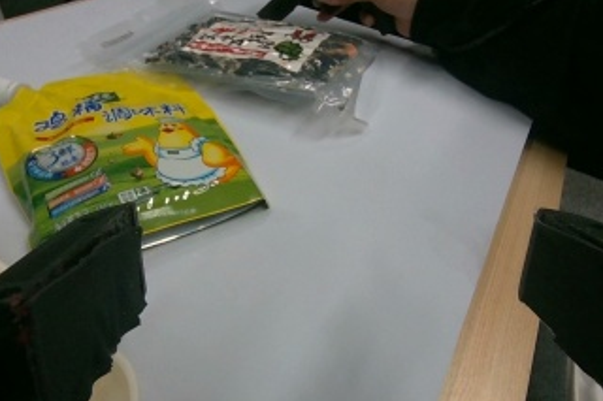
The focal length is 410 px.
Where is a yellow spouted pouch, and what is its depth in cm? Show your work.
Pixel: (110, 138)
Edges: (6, 175), (234, 146)
Apparent size = √((234 - 6)² + (175 - 146)²) = 230 px
Real size ≈ 14.3 cm
Depth = focal length · real size / apparent size = 410 · 14.3 / 230 = 25.5 cm
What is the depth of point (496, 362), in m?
0.233
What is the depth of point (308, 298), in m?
0.225
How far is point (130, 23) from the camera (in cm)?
40.6
